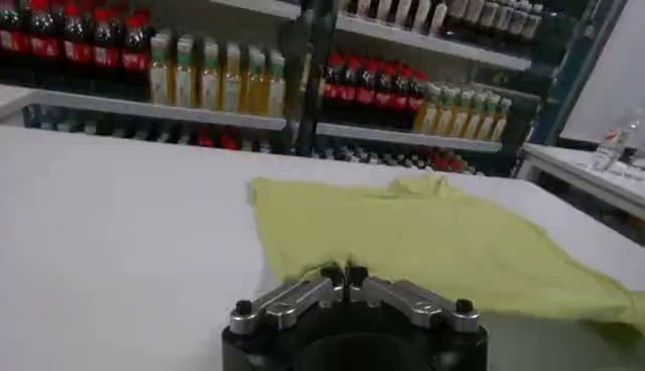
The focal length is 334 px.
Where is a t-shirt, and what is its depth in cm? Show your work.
Pixel: (444, 247)
Opposite edges: (256, 212), (588, 265)
Span in the image = √((588 - 256)² + (265 - 212)²) = 336 px
Real span ≈ 54.0 cm
Distance from the camera = focal length × real span / span in the image = 334 × 54.0 / 336 = 53.7 cm
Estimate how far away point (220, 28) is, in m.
1.258
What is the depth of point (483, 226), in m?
0.594
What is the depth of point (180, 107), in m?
1.055
